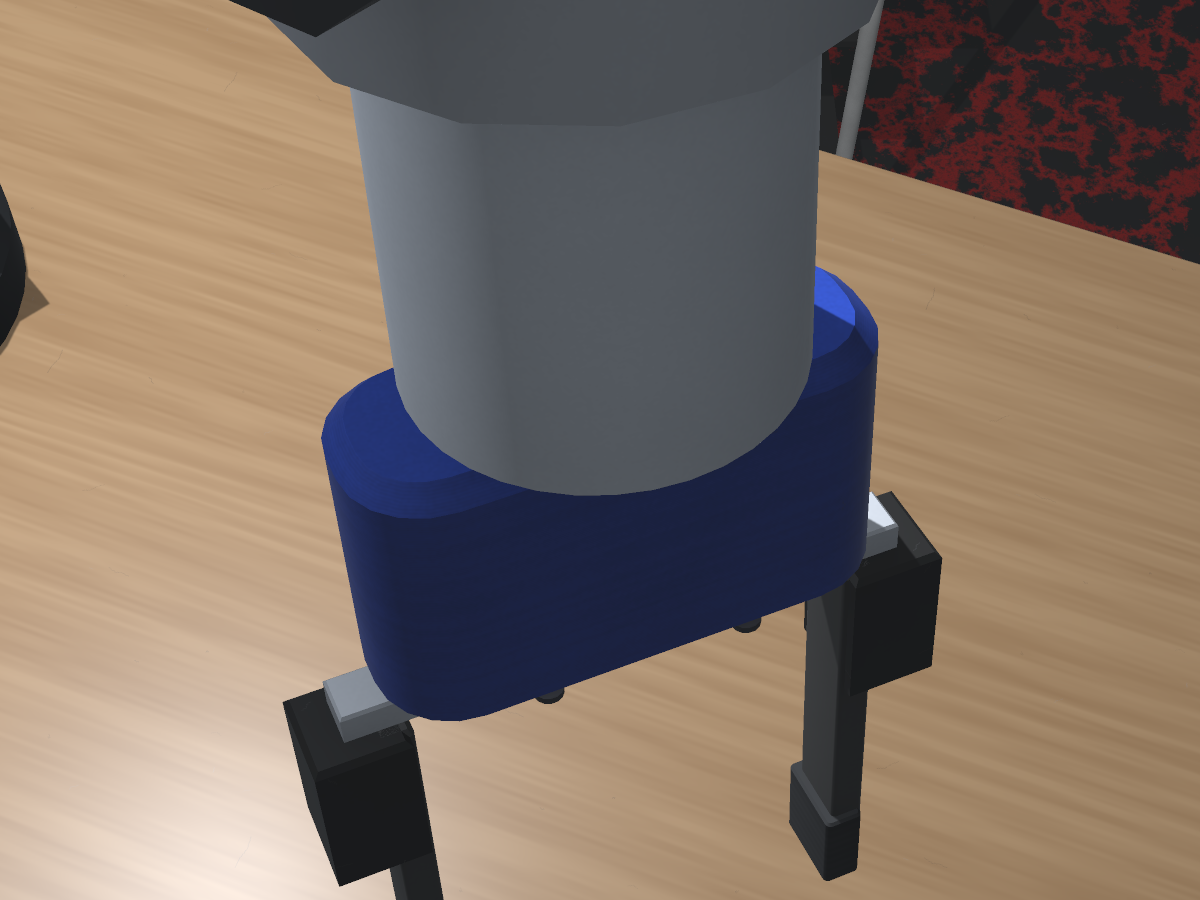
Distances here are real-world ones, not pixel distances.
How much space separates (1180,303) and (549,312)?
0.610 m

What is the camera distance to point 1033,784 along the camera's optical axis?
0.704 meters

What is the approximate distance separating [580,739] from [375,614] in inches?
16.34

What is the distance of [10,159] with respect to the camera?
0.836 meters

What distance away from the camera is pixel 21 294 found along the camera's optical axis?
0.793 metres

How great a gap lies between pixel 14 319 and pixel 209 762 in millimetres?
201

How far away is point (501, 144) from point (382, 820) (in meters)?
0.136

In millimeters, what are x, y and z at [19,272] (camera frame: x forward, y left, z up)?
(790, 222, 68)

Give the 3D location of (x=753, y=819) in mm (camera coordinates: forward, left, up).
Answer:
(695, -52, -125)

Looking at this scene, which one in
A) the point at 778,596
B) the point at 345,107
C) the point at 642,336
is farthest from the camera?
the point at 345,107

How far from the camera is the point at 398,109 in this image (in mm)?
242

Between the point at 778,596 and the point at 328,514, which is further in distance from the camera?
the point at 328,514

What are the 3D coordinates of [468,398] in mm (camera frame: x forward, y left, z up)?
(269, 17, 7)

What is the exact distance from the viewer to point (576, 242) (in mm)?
244

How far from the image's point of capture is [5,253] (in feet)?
2.533

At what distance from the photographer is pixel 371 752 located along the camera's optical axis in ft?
1.052

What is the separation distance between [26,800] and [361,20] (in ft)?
1.720

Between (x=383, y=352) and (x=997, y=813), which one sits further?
(x=383, y=352)

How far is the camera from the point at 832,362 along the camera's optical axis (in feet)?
0.974

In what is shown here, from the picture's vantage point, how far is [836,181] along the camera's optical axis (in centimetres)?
84.2

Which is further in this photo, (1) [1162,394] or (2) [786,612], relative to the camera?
(1) [1162,394]

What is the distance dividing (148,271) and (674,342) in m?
0.584

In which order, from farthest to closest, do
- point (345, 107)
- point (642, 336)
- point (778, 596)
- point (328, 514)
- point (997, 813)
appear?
point (345, 107), point (328, 514), point (997, 813), point (778, 596), point (642, 336)
